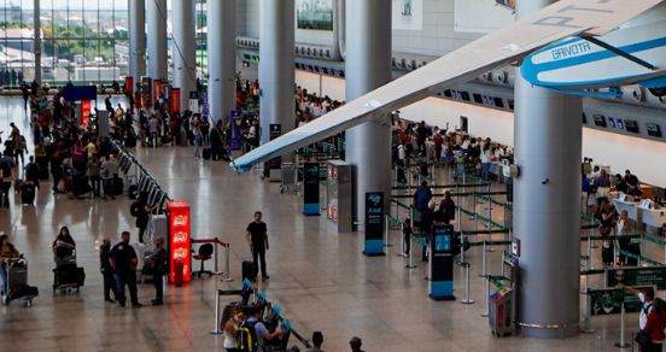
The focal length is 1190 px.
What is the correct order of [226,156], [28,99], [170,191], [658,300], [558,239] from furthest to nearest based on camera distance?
[28,99], [226,156], [170,191], [558,239], [658,300]

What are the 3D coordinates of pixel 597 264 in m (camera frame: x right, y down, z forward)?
(5.28, 1.78, 23.45)

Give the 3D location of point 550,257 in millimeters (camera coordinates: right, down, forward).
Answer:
(3190, 1198, 17273)

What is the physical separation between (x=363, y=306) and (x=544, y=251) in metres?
3.25

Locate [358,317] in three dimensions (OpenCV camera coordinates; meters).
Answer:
(0.41, 2.15, 18.26)

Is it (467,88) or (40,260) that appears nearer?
(40,260)

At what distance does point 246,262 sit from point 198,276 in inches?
84.8

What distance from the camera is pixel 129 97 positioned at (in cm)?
6452

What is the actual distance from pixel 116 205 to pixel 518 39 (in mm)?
23066

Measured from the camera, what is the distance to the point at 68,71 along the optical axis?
77.8m

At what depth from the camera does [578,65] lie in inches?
421

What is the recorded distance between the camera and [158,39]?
2396 inches

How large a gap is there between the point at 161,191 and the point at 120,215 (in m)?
1.77

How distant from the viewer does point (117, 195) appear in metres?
32.0

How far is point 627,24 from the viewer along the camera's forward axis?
983cm

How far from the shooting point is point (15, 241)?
83.7 feet

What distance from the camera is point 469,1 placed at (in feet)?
124

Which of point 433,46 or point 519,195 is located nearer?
point 519,195

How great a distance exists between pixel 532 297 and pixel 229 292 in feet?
14.3

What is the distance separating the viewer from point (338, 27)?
4972cm

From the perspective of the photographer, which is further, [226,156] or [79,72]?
[79,72]

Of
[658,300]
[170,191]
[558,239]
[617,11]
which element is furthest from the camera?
[170,191]

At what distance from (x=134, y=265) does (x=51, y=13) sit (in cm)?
5905
